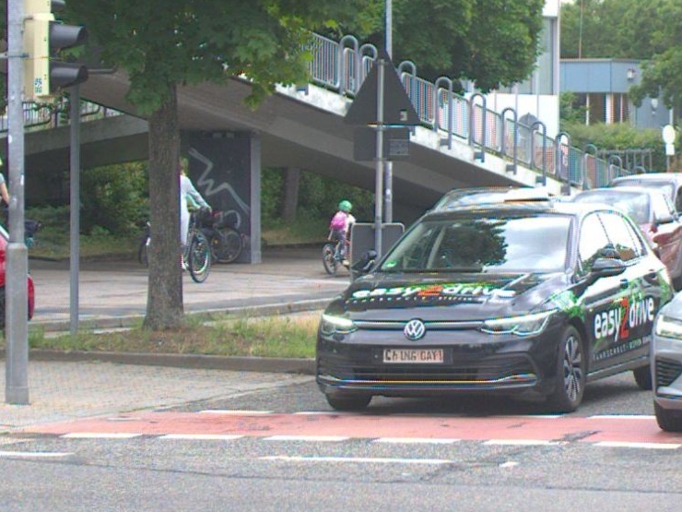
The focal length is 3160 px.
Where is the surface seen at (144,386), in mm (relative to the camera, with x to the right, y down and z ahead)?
(-1527, 1010, 24529)

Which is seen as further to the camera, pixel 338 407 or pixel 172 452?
pixel 338 407

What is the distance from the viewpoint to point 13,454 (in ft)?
60.9

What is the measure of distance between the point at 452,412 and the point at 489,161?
134ft

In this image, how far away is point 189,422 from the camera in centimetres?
2100

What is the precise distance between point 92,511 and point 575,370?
264 inches

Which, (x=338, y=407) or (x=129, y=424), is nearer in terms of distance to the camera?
(x=129, y=424)

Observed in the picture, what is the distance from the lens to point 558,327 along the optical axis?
70.6 ft

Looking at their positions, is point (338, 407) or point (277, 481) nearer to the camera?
point (277, 481)

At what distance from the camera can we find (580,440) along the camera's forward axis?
63.1 ft

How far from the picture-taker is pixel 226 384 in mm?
25185

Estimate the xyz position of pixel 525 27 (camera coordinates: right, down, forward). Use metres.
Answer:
(4.01, -4.93, 68.52)

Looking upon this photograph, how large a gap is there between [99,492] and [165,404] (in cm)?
712

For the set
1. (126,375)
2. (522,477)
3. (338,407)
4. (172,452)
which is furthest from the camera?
(126,375)

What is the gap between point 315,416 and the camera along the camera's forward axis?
71.2 ft

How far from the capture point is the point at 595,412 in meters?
21.7

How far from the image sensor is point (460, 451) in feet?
61.0

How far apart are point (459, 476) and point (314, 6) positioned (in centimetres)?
1167

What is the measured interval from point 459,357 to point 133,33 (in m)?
6.26

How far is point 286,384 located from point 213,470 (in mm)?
8329

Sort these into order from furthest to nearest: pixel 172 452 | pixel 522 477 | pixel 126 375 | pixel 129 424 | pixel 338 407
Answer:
1. pixel 126 375
2. pixel 338 407
3. pixel 129 424
4. pixel 172 452
5. pixel 522 477

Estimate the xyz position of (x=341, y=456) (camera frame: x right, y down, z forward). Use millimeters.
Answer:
(4, 1154, 18362)

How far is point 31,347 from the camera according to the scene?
90.8 feet
